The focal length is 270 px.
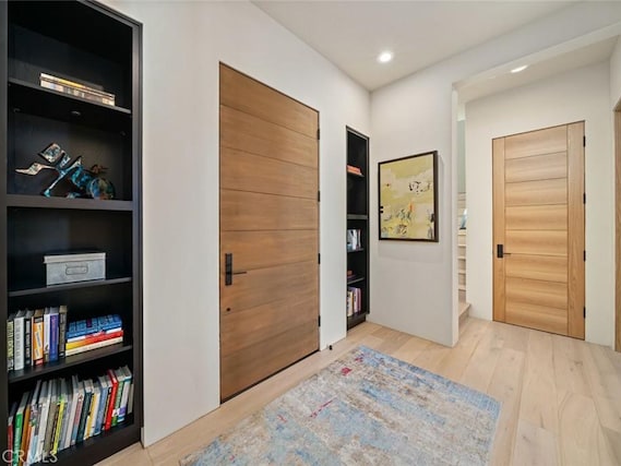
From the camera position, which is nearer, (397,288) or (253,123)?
(253,123)

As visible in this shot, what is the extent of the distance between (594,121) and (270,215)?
341 centimetres

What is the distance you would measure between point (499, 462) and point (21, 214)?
2.74m

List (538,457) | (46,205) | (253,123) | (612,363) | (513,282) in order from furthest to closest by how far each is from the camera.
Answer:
(513,282) → (612,363) → (253,123) → (538,457) → (46,205)

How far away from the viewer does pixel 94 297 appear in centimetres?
151

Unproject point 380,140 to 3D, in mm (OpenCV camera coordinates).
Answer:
(828, -1110, 3204)

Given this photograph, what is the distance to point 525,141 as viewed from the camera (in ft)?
10.4

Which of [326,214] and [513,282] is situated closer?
[326,214]

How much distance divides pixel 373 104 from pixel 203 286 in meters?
2.87

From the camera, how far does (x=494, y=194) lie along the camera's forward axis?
11.1 ft

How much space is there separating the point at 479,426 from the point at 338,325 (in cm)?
139

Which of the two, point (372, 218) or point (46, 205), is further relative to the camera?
point (372, 218)

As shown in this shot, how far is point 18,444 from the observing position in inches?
44.8

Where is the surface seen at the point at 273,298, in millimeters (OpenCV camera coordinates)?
(-307, 532, 2146)

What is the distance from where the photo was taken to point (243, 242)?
193 centimetres

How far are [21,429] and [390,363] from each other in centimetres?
234

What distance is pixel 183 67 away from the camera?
1.57m

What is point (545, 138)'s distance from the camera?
120 inches

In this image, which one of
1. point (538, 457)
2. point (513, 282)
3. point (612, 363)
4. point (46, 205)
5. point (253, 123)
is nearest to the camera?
point (46, 205)

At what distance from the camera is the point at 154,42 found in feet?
4.75

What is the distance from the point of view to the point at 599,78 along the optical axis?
108 inches

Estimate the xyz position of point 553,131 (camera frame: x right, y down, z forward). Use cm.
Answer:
(267, -112, 300)

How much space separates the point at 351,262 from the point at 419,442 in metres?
2.11
